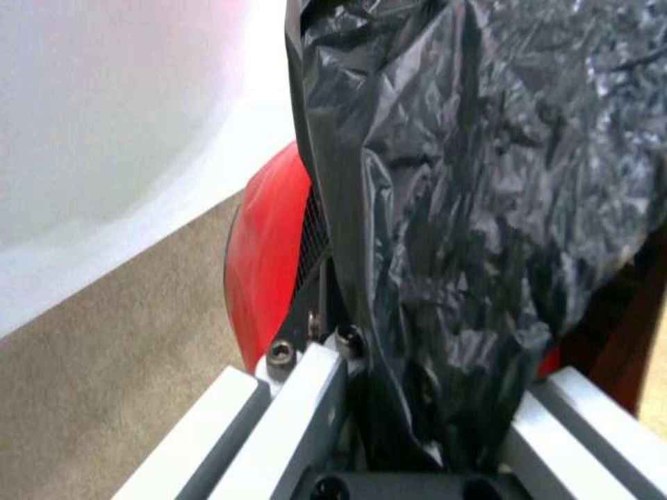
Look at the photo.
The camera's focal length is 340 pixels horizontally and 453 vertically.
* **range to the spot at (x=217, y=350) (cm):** 55.7
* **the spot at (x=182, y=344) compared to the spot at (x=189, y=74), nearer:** spot at (x=189, y=74)
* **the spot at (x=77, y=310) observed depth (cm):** 46.1
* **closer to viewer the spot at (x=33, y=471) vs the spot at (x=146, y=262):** spot at (x=33, y=471)
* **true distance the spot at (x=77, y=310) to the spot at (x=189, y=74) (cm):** 30.3
